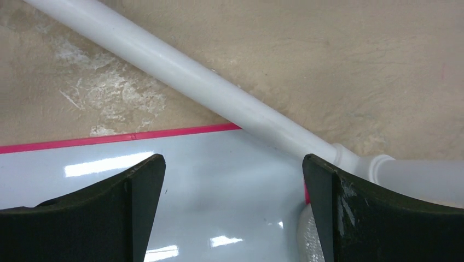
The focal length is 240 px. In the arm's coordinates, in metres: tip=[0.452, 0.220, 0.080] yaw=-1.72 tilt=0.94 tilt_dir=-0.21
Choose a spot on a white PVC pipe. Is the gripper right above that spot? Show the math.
White PVC pipe: at (91, 18)
Where the gripper would land: (228, 172)
Gap right in the image ~ -0.092 m
Gap up in the image ~ 0.100 m
Image right, in the arm's axes = (cos(yaw), sin(yaw)) = (cos(-1.72), sin(-1.72)) = (-0.149, -0.989)
Image up, in the arm's axes = (-sin(yaw), cos(yaw)) = (0.989, -0.149)
Move = gap right * image right + gap up * image up = -0.092 * (-0.149, -0.989) + 0.100 * (0.989, -0.149) = (0.113, 0.076) m
Goal = tip + move = (0.452, 0.220) + (0.113, 0.076) = (0.565, 0.296) m
Distance to move = sqrt(0.113**2 + 0.076**2) = 0.136 m
Lined up (within 0.02 m)? 0.136 >= 0.02, so no
